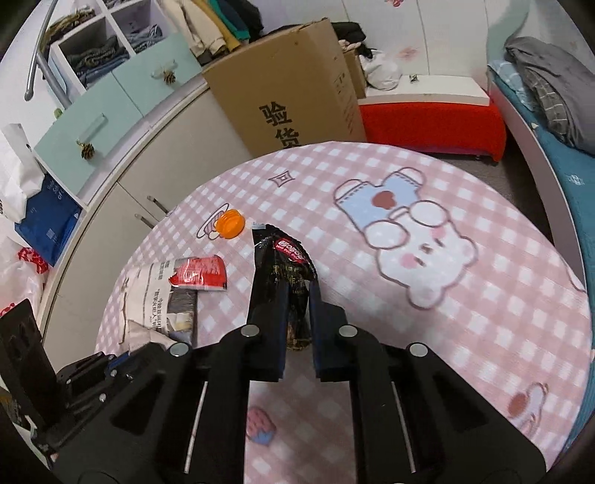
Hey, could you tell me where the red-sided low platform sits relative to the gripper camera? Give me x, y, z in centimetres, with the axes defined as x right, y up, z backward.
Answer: 74.3, 48.4, -84.2
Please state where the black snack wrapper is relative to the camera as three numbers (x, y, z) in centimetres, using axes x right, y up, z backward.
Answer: -1.0, -1.4, -12.3
